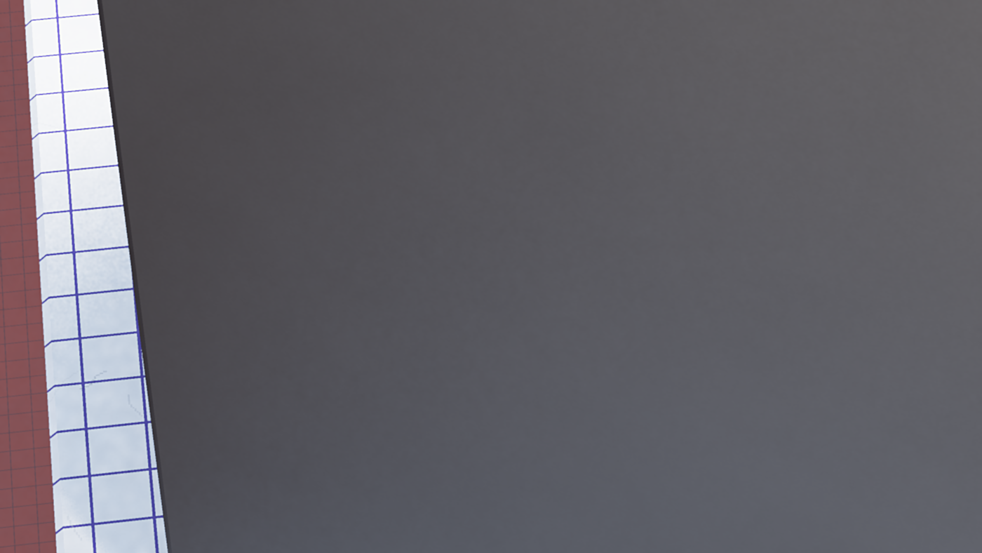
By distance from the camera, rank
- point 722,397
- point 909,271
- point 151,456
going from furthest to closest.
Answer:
point 151,456 > point 722,397 > point 909,271

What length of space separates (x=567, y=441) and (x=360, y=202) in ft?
0.24

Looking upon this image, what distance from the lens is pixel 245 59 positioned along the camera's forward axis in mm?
559

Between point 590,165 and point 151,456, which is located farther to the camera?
point 151,456

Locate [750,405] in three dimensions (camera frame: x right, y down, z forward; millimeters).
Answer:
(51, 25, 589)

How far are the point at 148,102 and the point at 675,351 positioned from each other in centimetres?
11.3

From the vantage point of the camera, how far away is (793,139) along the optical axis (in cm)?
53.2

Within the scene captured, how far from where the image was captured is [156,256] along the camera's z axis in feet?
2.00

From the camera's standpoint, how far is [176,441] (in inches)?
25.85

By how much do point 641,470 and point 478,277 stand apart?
0.06 m

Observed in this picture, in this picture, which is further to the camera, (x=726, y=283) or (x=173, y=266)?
(x=173, y=266)

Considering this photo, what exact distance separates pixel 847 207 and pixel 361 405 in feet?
0.43

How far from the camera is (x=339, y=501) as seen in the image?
2.148ft

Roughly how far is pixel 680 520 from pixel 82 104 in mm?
289

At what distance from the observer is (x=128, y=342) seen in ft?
2.58

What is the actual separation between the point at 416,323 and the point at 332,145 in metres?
0.05

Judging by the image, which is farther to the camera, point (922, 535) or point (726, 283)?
point (922, 535)

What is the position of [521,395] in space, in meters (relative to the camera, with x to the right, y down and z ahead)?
(0.006, 0.024, 0.608)

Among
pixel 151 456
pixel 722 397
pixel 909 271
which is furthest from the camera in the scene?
pixel 151 456

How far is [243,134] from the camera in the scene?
0.57 metres

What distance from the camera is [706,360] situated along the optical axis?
1.912 ft

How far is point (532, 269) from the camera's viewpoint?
0.58 meters

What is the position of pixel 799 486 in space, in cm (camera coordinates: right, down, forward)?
(6.2, 4.2, 60.3)
